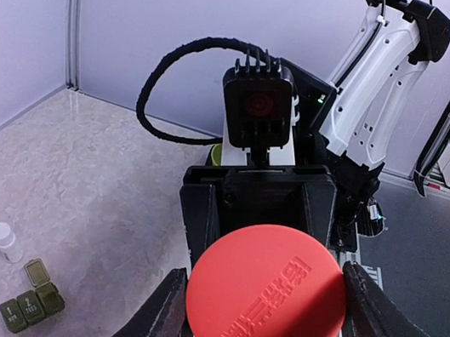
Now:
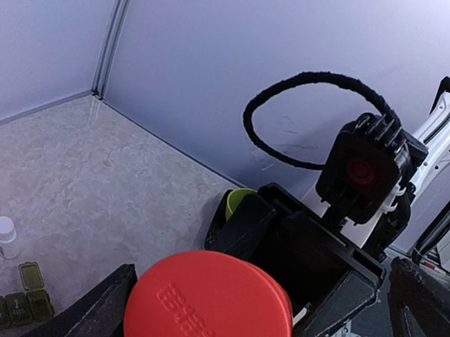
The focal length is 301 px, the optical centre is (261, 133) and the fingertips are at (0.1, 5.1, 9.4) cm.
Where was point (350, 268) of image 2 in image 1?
[301, 183]
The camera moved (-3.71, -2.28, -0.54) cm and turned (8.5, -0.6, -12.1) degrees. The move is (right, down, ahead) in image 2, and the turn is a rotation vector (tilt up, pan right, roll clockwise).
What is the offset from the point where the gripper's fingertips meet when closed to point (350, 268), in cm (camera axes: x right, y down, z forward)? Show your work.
Match in image 1: (301, 183)
Lens distortion: too large to triangulate
Estimated depth ≈ 14.9 cm
Right of the camera ≈ 4.9 cm
Down from the camera ≈ 7.4 cm
Offset = (right, down, depth) - fingertips = (4.9, 7.4, 14.9) - (0.1, 5.1, 9.4) = (4.8, 2.3, 5.5) cm
Is that point where the fingertips would close? no
